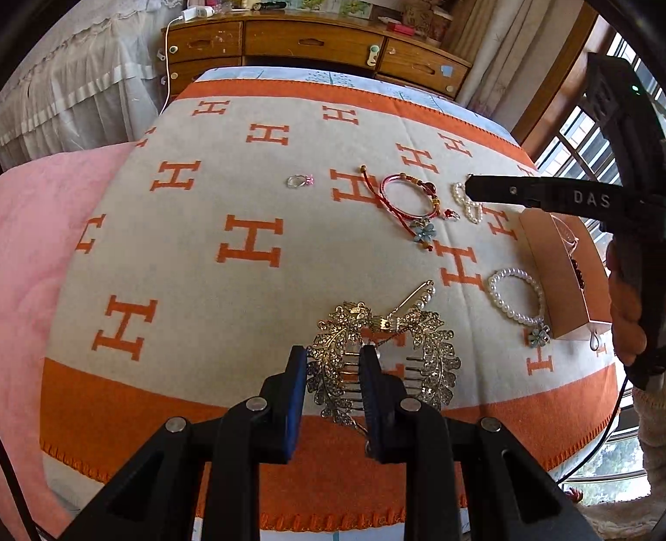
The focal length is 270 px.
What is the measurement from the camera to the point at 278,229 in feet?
0.66

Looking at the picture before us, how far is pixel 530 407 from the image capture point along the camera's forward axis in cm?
16.1

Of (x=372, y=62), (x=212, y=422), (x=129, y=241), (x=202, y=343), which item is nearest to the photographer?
(x=212, y=422)

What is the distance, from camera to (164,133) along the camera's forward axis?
0.806 feet

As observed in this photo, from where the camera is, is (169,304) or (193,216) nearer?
(169,304)

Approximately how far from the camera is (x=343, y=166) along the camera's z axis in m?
0.25

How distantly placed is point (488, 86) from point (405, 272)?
3.470 ft

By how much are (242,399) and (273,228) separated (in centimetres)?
12.5

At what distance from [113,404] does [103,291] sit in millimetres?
86

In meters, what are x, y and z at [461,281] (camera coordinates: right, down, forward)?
(0.109, 0.008, 0.209)

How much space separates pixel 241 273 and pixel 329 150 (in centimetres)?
16.7

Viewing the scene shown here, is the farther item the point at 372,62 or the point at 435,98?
the point at 372,62

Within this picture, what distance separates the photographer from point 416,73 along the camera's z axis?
0.77 metres

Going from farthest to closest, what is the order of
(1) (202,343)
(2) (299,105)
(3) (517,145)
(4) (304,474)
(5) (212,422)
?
(3) (517,145) → (2) (299,105) → (1) (202,343) → (4) (304,474) → (5) (212,422)

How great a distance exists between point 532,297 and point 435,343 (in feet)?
0.58

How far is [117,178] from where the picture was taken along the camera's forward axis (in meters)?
0.20

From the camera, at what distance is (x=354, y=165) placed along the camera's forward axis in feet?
0.84

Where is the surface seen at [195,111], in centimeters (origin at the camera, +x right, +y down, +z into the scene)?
(-18.2, -21.8, 27.7)

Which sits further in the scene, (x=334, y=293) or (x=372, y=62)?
(x=372, y=62)

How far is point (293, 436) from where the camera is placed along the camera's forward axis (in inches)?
2.67

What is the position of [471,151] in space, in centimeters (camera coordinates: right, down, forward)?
(21.4, -18.7, 34.3)

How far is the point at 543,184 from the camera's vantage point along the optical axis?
0.337 feet

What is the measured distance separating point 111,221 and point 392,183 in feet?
0.89
